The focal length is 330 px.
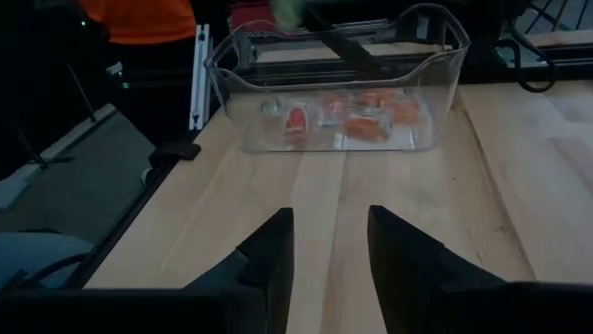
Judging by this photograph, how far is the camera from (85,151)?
2149 millimetres

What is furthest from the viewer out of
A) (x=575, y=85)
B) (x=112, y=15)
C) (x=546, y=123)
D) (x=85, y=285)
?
(x=112, y=15)

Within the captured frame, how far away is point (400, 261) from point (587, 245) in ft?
0.803

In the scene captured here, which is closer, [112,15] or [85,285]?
[85,285]

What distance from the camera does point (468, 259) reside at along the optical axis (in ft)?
0.773

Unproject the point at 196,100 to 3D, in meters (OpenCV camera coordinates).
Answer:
(-0.141, -0.094, 0.453)

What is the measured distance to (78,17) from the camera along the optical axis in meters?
0.505

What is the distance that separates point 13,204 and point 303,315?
80.6 centimetres

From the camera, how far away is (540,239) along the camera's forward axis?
0.789 ft

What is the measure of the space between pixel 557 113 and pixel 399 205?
0.768 ft

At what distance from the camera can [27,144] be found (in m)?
2.045

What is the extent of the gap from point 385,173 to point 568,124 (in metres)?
0.209

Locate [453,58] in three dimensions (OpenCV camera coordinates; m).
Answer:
(0.135, -0.094, 0.279)

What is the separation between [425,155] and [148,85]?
0.470m

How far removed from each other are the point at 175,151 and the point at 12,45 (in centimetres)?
233.0

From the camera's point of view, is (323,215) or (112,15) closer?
(323,215)

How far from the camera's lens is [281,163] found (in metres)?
0.357

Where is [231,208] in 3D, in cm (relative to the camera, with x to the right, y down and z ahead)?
(-6.3, 4.0, 31.0)

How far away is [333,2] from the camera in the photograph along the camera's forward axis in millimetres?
693

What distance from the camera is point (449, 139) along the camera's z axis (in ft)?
1.149

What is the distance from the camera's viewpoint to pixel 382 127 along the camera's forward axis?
354 millimetres

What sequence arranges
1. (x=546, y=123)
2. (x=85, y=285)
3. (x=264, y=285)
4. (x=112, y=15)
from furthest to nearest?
1. (x=112, y=15)
2. (x=546, y=123)
3. (x=85, y=285)
4. (x=264, y=285)

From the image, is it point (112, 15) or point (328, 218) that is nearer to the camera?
point (328, 218)
